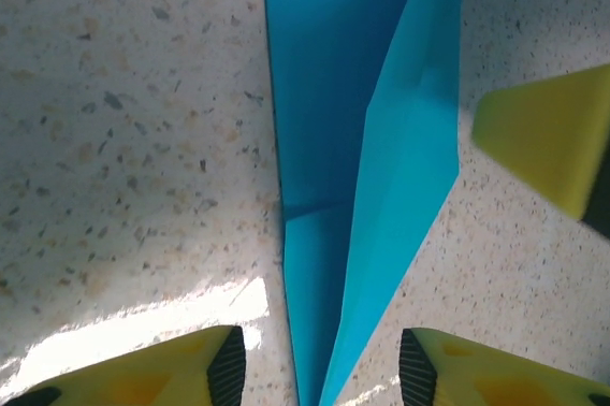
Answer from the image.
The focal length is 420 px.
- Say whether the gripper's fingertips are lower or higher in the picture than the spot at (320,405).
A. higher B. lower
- A
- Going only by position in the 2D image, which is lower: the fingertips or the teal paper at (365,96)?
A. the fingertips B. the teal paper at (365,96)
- A
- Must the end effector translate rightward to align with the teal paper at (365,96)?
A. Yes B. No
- A
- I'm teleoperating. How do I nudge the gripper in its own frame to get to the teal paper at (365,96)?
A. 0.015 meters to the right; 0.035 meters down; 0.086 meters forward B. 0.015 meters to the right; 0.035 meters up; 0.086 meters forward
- B
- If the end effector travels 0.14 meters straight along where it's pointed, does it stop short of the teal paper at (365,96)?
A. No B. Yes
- A
